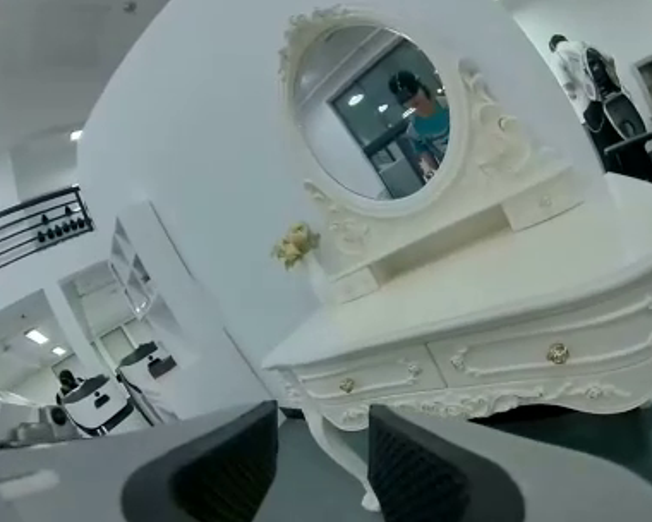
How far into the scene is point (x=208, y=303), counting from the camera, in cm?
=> 159.7 cm
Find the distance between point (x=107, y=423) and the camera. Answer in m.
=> 1.629 m
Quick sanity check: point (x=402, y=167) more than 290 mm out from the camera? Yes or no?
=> Yes
